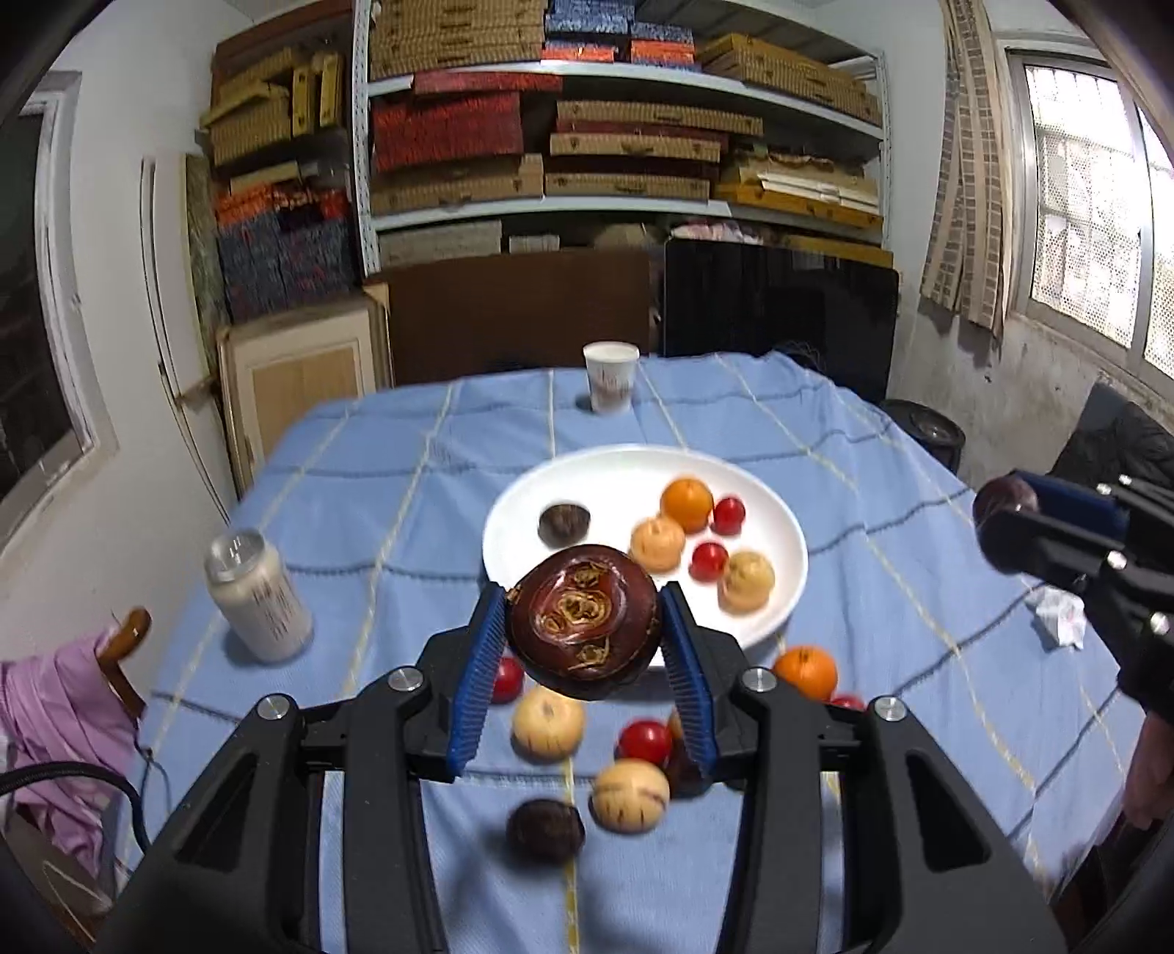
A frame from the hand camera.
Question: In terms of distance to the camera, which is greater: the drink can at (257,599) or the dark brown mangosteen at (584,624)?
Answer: It would be the drink can.

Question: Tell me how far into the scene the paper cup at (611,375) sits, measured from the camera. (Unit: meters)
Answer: The camera is 0.564 m from the paper cup at (611,375).

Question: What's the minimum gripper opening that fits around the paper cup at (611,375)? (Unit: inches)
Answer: roughly 2.4 in

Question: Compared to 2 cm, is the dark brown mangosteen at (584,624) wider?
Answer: Yep

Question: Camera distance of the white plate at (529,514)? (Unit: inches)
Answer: The white plate at (529,514) sits about 15.3 in away.

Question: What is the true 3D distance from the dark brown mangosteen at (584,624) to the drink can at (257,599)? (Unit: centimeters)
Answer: Roughly 26.1 cm in a straight line.

